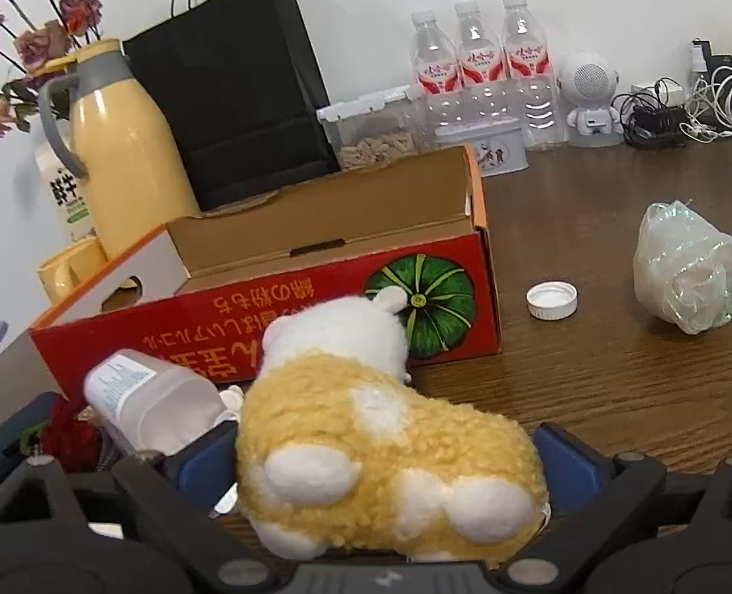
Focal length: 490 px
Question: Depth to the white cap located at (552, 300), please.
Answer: 27.0 centimeters from the camera.

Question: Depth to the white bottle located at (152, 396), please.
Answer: 18.5 centimeters from the camera.

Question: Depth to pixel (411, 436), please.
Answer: 11.9 centimeters from the camera.

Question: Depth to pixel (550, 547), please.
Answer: 6.0 centimeters from the camera.

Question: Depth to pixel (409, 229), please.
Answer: 45.8 centimeters from the camera.

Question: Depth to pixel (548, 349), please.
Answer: 24.3 centimeters from the camera.

